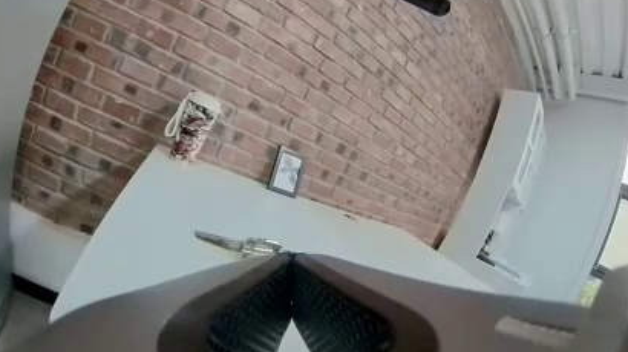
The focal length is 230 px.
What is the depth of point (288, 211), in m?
0.61
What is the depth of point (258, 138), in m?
0.72
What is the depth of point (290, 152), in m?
0.77
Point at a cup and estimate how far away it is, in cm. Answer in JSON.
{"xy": [196, 115], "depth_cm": 53.0}
